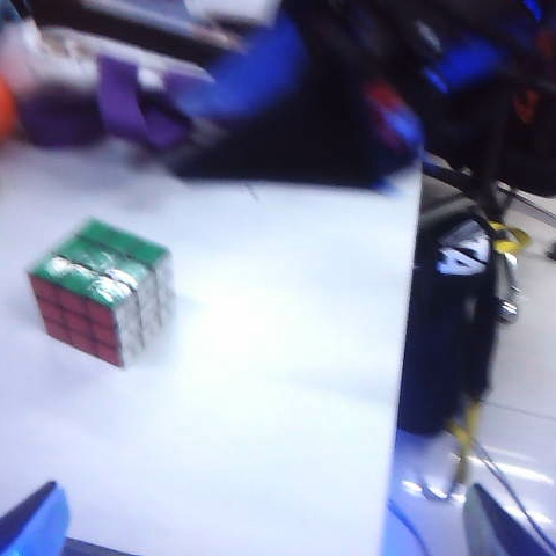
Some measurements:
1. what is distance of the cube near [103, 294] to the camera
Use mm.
It's 293 mm away.
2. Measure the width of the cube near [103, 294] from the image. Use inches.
About 3.4 in, judging by the image.
